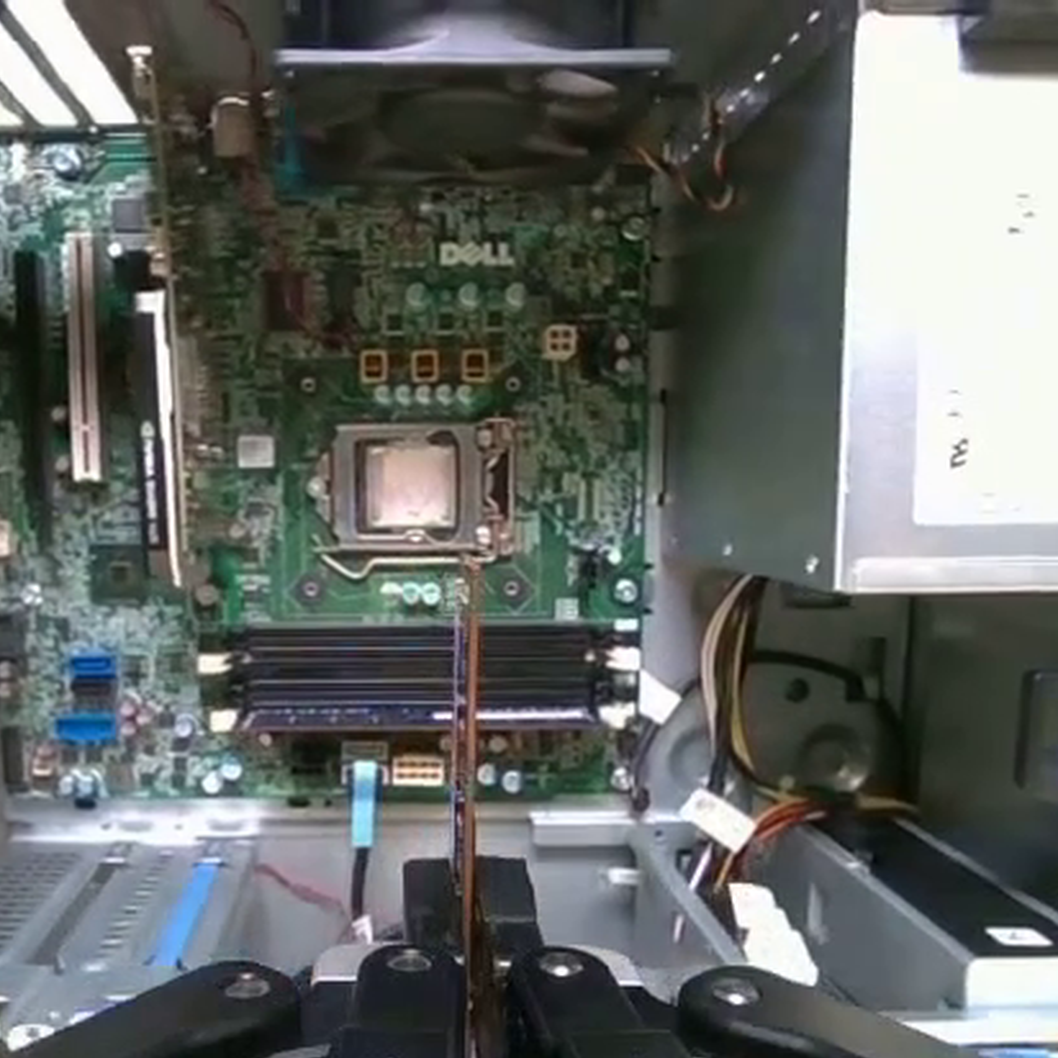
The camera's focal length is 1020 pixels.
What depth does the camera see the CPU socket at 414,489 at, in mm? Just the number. 372
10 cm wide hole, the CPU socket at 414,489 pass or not Yes
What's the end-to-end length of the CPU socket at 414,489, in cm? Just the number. 7.0
